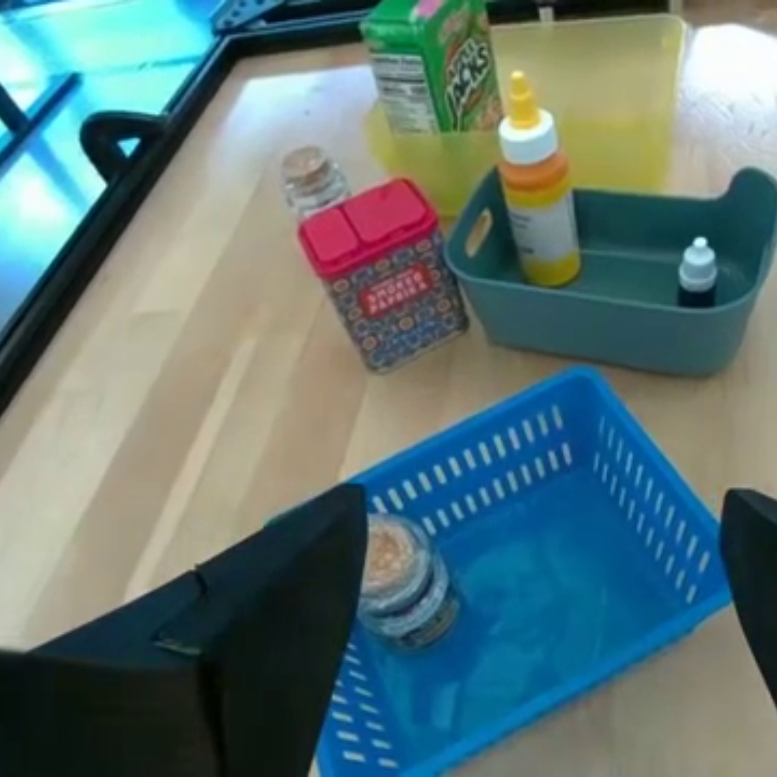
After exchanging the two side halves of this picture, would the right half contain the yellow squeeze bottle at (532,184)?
No
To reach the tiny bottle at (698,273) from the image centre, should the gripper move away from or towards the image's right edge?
Towards
